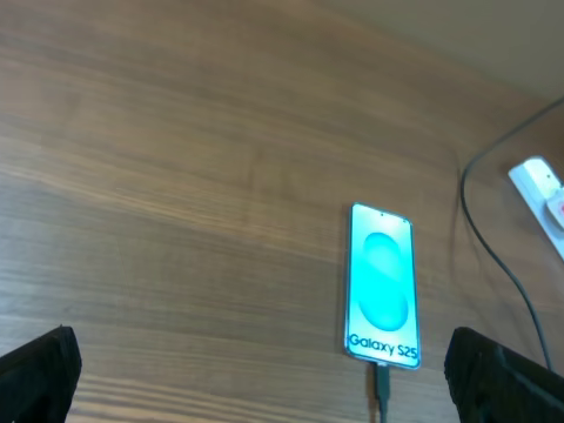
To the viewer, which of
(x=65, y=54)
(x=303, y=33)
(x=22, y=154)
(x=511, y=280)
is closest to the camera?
(x=22, y=154)

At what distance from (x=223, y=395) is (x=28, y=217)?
0.623 feet

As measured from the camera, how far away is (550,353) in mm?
397

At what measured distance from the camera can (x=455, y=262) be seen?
0.406 meters

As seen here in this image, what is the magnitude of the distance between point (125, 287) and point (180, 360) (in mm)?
66

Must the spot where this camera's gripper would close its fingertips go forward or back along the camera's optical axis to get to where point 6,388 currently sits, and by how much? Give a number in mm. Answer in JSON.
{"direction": "back", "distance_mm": 28}

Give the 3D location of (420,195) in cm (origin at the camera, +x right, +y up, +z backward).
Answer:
(15.5, 1.8, -43.3)

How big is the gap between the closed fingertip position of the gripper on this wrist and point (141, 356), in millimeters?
195

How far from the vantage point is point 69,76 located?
1.102 feet

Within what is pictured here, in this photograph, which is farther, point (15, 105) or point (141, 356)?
point (15, 105)

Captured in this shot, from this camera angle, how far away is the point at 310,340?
1.006ft

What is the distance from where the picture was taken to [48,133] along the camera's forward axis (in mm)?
303

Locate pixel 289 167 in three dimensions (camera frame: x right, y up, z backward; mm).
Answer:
(7, 44, -382)

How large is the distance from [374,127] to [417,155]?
0.207 ft

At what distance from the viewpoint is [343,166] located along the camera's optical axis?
0.410 m

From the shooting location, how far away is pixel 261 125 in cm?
39.4

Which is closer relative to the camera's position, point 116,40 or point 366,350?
point 366,350

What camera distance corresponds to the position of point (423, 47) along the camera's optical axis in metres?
0.591

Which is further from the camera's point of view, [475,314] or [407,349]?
[475,314]

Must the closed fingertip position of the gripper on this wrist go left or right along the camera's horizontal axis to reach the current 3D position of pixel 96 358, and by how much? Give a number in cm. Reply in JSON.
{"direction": "left", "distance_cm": 11.7}

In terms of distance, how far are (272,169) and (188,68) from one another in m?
0.141

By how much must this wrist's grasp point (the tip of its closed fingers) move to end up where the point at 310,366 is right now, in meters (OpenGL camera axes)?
(0.027, -0.086, -0.202)

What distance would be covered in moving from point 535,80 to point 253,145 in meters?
0.537

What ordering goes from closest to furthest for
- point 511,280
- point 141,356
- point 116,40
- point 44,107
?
point 141,356 → point 44,107 → point 116,40 → point 511,280

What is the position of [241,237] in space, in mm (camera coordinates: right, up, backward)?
(-35, -23, -325)

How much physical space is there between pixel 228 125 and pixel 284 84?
10.1 centimetres

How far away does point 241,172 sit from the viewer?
357 millimetres
